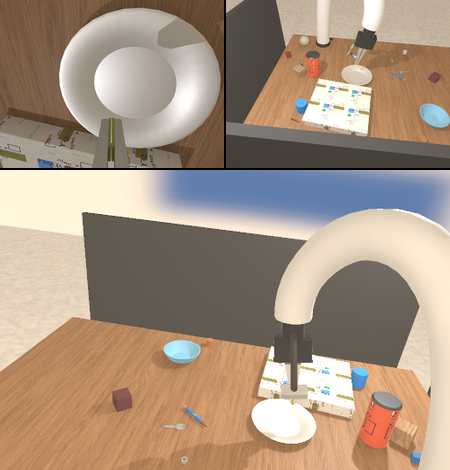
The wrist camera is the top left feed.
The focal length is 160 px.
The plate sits 7.6 cm from the gripper's fingertips.
